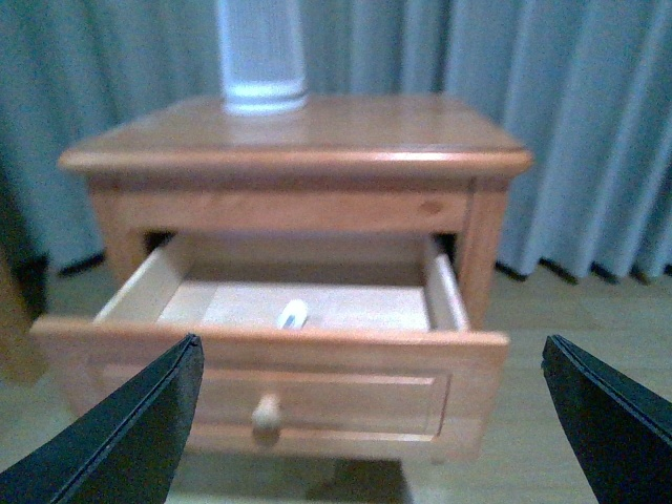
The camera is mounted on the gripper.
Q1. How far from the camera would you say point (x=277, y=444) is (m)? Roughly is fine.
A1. 0.36

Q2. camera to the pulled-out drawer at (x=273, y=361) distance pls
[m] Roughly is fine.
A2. 0.31

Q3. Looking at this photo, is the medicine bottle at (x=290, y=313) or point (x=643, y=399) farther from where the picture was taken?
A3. medicine bottle at (x=290, y=313)

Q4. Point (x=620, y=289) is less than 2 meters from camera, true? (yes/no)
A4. yes

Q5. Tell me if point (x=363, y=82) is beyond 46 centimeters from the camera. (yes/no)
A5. yes

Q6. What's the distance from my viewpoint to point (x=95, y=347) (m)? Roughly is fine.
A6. 0.35

